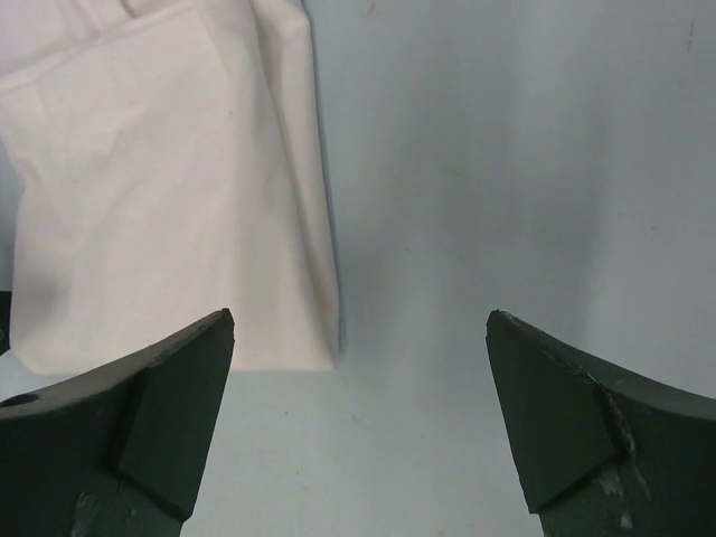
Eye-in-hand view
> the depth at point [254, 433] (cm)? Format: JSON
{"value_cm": 23.8}
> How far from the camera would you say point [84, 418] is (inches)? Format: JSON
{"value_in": 2.8}
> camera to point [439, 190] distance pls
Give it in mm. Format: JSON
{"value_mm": 183}
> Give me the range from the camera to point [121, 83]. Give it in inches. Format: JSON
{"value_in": 8.8}
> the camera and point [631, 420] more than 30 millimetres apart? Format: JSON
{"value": true}
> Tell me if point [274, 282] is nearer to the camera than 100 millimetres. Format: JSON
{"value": false}
